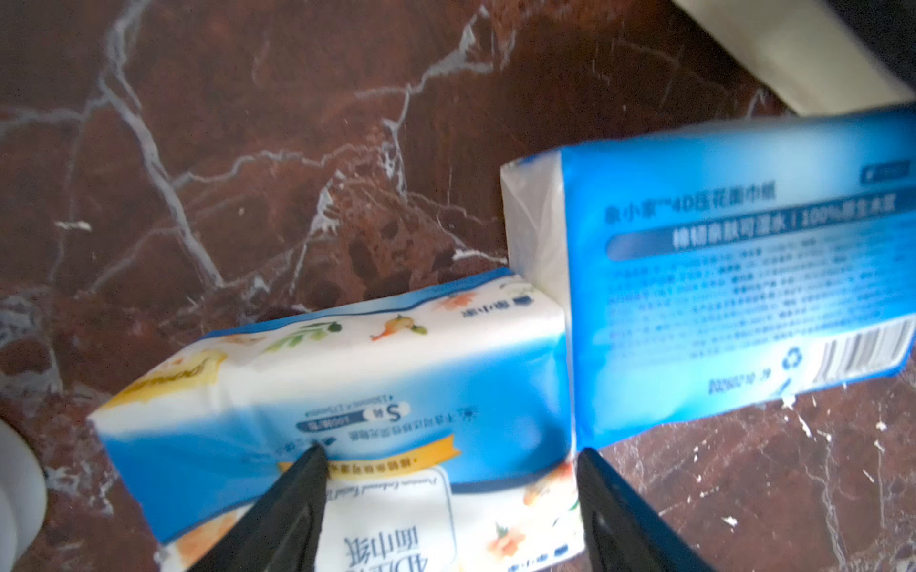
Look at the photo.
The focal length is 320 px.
Question: In the gripper's own frame, what is the left/right and up/down move toward the blue tissue pack at [733, 287]?
Answer: right by 82 millimeters and up by 45 millimeters

Question: The flowered tissue pack at [347, 397]: how far in front of the fingers, along the direction the hand points?
Answer: 6 millimeters

Question: What's the sideways correction so the jaws line up with the flowered tissue pack at [347, 397]?
Answer: left by 31 millimeters

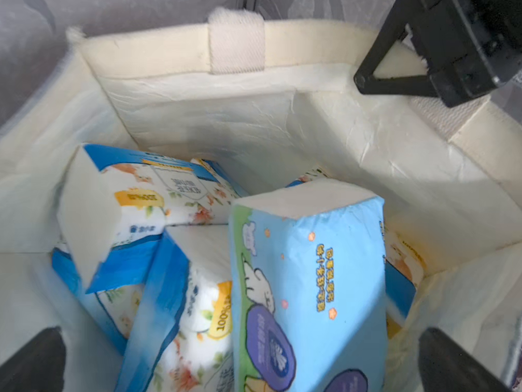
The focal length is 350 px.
Question: The blue cartoon pack at [309, 316]: how far in front of the fingers, along the direction the hand points?
Answer: 61 millimeters

Question: What's the sideways correction so the jaws line up with the blue cartoon pack at [309, 316]?
Answer: right by 33 millimeters

